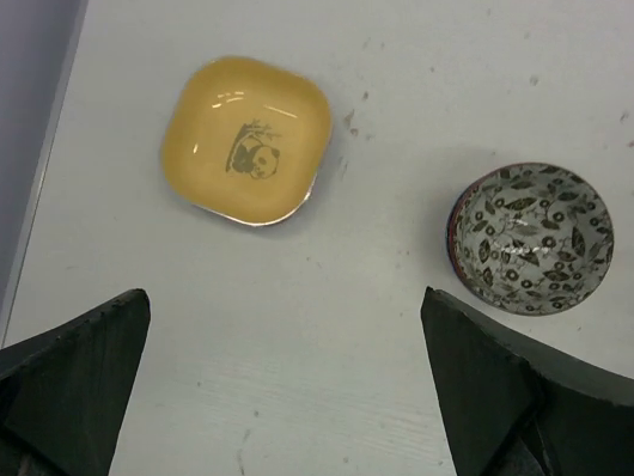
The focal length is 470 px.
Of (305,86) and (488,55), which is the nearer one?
(305,86)

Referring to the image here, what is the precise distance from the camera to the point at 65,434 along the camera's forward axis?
0.10 metres

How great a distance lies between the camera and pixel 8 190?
0.47 m

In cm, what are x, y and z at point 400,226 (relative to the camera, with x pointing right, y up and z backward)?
(7.9, 1.1, -44.7)

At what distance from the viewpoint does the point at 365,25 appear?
470 mm

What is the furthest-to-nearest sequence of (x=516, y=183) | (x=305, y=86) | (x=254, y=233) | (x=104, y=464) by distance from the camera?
1. (x=254, y=233)
2. (x=305, y=86)
3. (x=516, y=183)
4. (x=104, y=464)

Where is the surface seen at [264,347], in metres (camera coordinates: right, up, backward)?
(-0.050, -0.104, -0.442)

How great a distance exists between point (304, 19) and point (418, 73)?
0.418 ft

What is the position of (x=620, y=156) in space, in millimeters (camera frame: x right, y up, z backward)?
(285, 77, -443)

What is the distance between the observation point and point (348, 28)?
47.1 cm

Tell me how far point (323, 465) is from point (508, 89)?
399 millimetres

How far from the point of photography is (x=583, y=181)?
352 millimetres

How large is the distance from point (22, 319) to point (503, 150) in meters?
0.50

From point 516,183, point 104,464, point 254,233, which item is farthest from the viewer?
point 254,233

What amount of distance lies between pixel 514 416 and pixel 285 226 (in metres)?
0.37

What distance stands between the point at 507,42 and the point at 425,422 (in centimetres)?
37.3

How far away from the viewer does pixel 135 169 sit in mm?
467

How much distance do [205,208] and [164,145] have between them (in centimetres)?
6.8

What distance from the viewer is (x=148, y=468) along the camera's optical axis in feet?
1.43

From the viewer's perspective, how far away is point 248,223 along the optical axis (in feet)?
1.37

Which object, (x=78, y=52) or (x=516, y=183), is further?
(x=78, y=52)

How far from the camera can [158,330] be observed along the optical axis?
44.9cm

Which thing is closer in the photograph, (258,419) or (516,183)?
(516,183)
